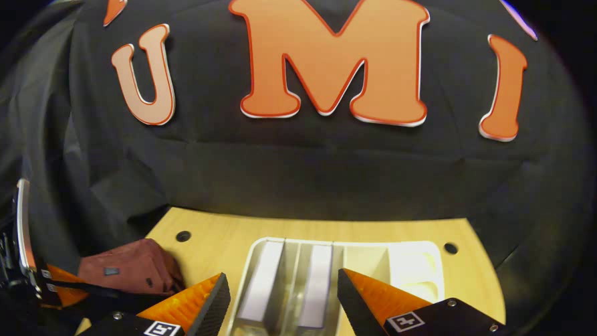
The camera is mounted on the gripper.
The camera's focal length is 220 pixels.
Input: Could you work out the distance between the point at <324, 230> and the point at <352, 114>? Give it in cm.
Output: 41.6 centimeters
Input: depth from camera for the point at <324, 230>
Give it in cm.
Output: 63.4 centimeters
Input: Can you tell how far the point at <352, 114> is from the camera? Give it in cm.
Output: 37.7 centimeters
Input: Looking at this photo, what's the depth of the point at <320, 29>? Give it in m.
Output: 0.287 meters
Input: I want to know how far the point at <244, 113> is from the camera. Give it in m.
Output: 0.408 meters
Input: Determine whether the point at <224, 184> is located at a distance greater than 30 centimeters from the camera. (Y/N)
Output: Y
